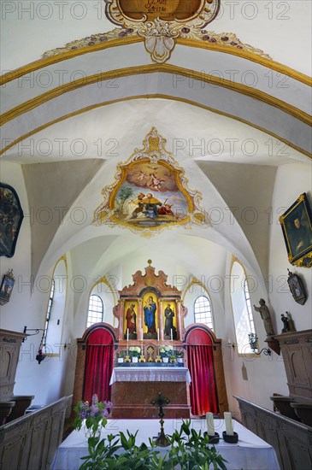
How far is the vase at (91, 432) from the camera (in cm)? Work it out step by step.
Edges: (83, 429), (102, 429)
Physical span: about 32.2 cm
Apparent span = 102 - 83 = 19 px
Focal length: about 280 px
Distance from the camera = focal length * physical span / apparent span = 280 * 32.2 / 19 = 474.5 cm
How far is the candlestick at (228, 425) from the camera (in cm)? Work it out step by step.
Edges: (228, 411), (229, 435)
Physical span: about 37.2 cm
Apparent span = sqrt((229 - 228)^2 + (435 - 411)^2) = 24 px
Distance from the camera = focal length * physical span / apparent span = 280 * 37.2 / 24 = 434.0 cm
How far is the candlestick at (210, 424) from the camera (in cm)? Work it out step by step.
Edges: (209, 412), (211, 436)
Physical span: about 38.8 cm
Apparent span = sqrt((211 - 209)^2 + (436 - 412)^2) = 24 px
Distance from the camera = focal length * physical span / apparent span = 280 * 38.8 / 24 = 452.7 cm
